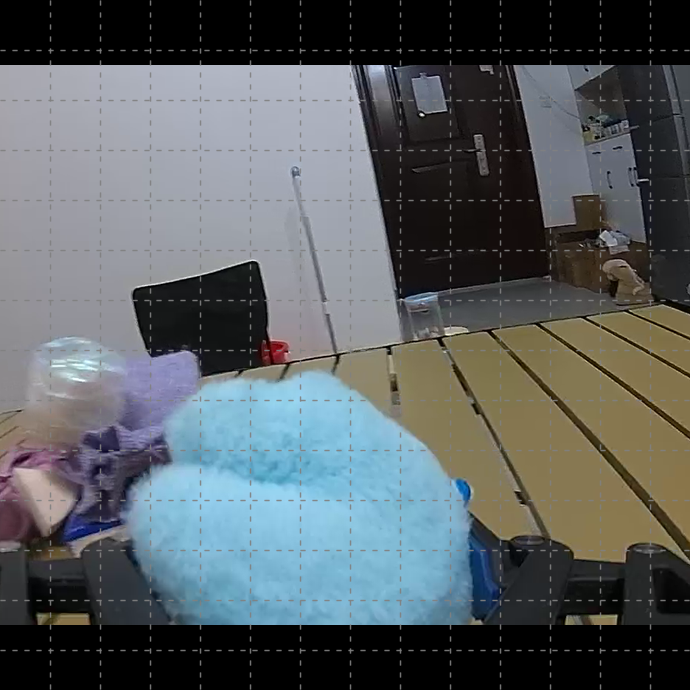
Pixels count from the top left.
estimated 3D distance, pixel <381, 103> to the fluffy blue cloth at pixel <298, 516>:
414 centimetres
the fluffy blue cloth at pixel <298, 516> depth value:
9 centimetres
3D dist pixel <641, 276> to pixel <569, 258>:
66 centimetres
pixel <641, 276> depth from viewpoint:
298 centimetres
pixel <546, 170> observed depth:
380 centimetres
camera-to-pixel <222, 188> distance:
177 centimetres
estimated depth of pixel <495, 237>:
393 centimetres
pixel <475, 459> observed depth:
32 centimetres
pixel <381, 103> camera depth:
380 centimetres
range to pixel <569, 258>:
356 centimetres
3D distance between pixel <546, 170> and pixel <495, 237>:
67 centimetres
